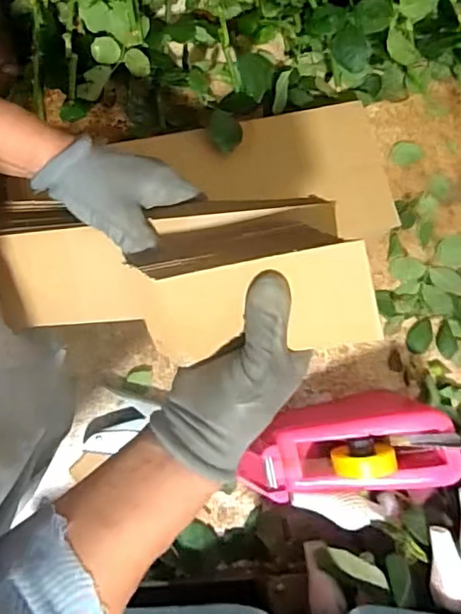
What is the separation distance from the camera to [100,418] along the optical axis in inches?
25.11

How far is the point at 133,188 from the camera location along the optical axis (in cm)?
40.7

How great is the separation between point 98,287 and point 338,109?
1.275ft

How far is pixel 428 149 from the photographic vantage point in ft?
2.38

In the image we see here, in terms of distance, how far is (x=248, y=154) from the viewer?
25.21 inches

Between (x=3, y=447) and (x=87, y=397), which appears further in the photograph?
(x=87, y=397)

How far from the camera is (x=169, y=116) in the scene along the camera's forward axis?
26.36 inches

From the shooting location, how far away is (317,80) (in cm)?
69.5

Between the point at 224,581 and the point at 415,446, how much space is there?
9.25 inches

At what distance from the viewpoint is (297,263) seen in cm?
37.3

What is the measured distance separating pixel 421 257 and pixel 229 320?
38.0cm

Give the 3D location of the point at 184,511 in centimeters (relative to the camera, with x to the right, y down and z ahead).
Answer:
(-3.3, 12.4, 38.5)

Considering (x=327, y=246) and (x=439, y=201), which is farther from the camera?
(x=439, y=201)

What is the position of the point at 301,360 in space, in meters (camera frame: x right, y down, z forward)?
(0.046, 0.032, 0.415)

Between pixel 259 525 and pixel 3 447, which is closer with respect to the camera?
pixel 3 447

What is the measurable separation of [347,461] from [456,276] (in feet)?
0.87

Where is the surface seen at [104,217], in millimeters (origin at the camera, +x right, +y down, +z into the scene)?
(-95, -68, 397)

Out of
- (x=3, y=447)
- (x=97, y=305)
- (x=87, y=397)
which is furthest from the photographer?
(x=87, y=397)

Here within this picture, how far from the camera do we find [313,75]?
69.8 cm

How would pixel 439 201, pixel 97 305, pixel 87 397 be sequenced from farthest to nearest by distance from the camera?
pixel 439 201
pixel 87 397
pixel 97 305

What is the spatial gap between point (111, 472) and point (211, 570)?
296mm

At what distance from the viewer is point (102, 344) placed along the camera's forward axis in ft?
2.11

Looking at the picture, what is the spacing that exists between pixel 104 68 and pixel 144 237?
31.5cm
